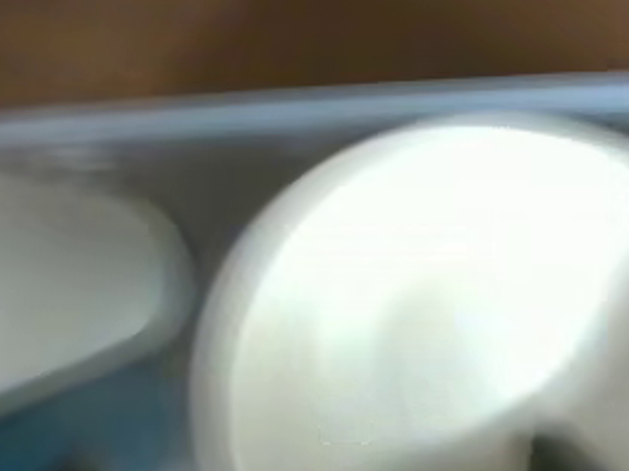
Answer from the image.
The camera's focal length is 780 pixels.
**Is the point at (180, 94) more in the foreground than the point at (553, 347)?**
nope

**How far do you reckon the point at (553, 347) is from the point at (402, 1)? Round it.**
14cm

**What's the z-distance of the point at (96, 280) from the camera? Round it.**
27cm

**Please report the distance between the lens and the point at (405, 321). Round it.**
29cm

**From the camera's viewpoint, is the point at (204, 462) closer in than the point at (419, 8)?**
nope

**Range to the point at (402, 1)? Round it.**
30cm

